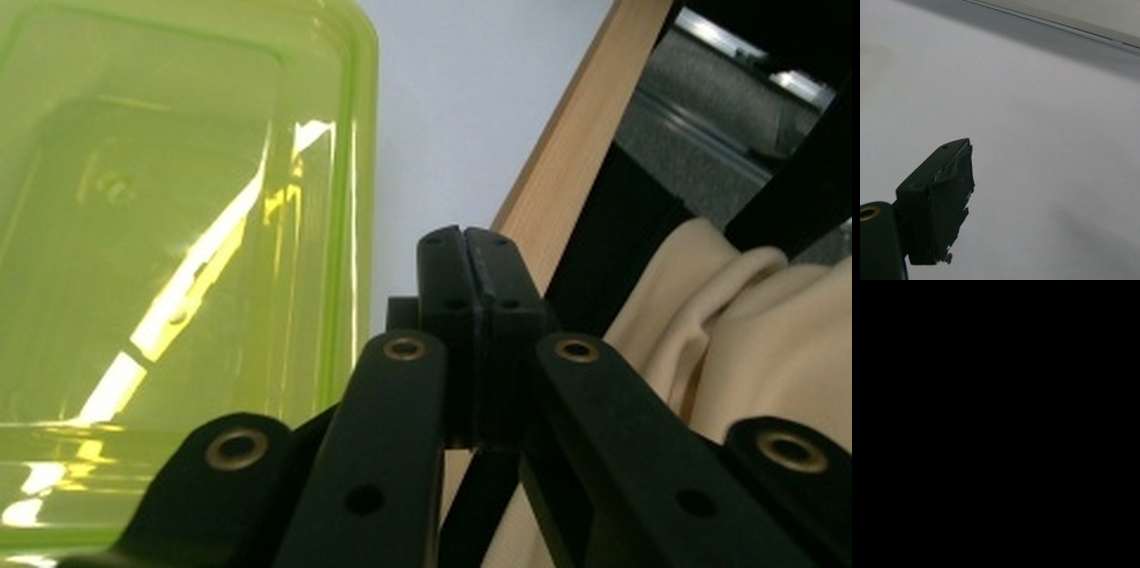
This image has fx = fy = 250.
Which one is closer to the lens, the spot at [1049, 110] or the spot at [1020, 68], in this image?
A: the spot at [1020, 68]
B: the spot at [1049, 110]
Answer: B
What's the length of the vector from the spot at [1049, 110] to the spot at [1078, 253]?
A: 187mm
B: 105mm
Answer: B
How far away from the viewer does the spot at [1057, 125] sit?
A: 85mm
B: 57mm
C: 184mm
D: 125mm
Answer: C
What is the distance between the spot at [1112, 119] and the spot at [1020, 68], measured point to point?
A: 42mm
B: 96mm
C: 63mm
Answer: B
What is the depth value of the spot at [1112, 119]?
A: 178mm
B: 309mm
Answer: A
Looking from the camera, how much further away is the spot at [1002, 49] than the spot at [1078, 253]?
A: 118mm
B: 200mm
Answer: A
